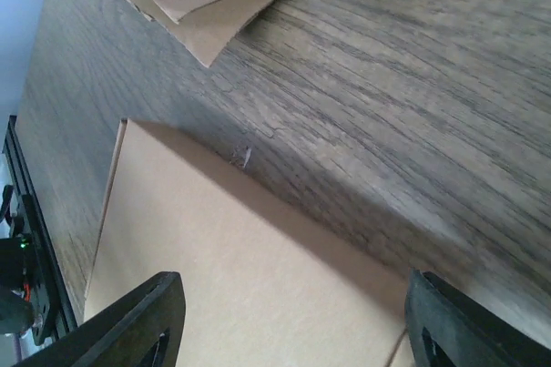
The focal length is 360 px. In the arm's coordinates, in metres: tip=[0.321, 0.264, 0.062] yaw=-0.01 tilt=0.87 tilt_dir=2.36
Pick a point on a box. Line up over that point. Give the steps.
Box: pixel (290, 305)
Where the gripper would land: (350, 277)
Offset right in the image ≈ -0.024 m
Offset up in the image ≈ -0.012 m
Image right, in the arm's axes = (cos(yaw), sin(yaw)) = (cos(-0.01), sin(-0.01)) = (1.000, -0.010)
Image up, in the arm's axes = (-sin(yaw), cos(yaw)) = (0.010, 1.000)
Move = offset right × image right + offset up × image up = -0.024 × (1.000, -0.010) + (-0.012) × (0.010, 1.000) = (-0.024, -0.012) m
Goal = tip + move = (0.321, 0.264) + (-0.024, -0.012) = (0.297, 0.252) m
Length of the move = √((-0.024)² + (-0.012)²) = 0.027 m
Lined up before the move (within 0.02 m)? 0.027 ≥ 0.02, so no
